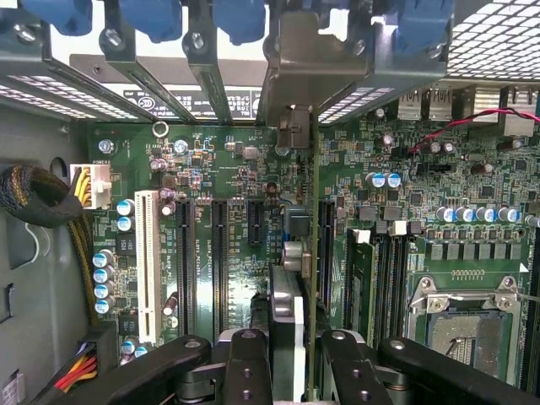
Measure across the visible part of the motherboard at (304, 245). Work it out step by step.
Real span: about 27.3 cm
Edges: (93, 236), (533, 255)
Span in pixels = sqrt((533 - 93)^2 + (255 - 236)^2) = 440 px
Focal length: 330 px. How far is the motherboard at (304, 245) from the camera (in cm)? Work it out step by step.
Distance from the camera = focal length * real span / span in pixels = 330 * 27.3 / 440 = 20.5 cm
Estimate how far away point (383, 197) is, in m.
0.20
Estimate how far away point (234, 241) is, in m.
0.20
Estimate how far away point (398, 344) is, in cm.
9.9
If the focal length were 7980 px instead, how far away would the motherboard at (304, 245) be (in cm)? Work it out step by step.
Distance from the camera = focal length * real span / span in pixels = 7980 * 27.3 / 440 = 495.1 cm
